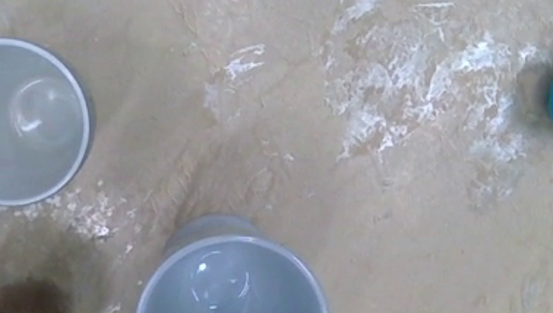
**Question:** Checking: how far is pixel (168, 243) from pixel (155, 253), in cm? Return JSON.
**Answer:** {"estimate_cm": 1.4}

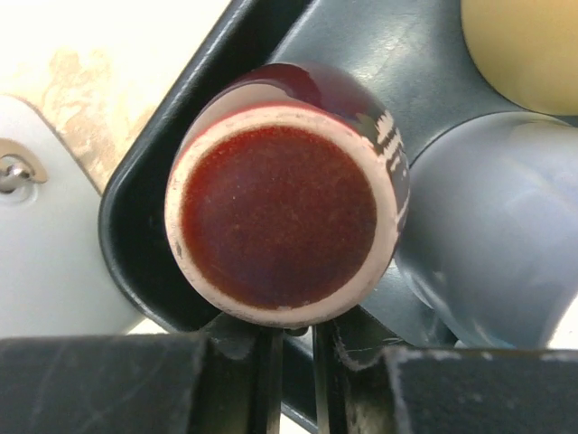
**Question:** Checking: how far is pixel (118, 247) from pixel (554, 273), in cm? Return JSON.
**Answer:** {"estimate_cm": 13.4}

